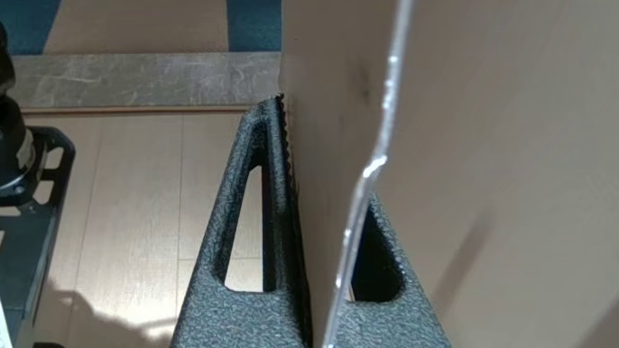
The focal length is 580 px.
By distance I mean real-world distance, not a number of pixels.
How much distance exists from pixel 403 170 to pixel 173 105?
826mm

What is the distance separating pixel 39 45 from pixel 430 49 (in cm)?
135.0

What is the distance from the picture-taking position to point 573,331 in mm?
465

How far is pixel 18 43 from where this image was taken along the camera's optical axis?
1.633m

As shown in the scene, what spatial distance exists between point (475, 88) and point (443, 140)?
9.2 centimetres

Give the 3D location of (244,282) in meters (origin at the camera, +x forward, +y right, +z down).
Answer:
(1.142, -0.133, 0.214)

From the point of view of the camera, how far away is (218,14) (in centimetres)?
171.5

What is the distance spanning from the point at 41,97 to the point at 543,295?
1.360 meters

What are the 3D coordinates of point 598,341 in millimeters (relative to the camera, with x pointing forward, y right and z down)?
(436, 198, 116)

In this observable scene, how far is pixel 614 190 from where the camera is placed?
408mm

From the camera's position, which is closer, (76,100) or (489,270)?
(489,270)

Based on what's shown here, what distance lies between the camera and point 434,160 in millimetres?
695

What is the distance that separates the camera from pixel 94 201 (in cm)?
125.6

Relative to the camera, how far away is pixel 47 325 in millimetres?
1061

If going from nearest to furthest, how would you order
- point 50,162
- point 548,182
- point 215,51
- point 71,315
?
1. point 548,182
2. point 50,162
3. point 71,315
4. point 215,51

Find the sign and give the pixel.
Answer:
[346, 4]

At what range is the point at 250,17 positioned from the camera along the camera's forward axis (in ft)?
5.565

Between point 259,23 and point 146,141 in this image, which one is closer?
point 146,141
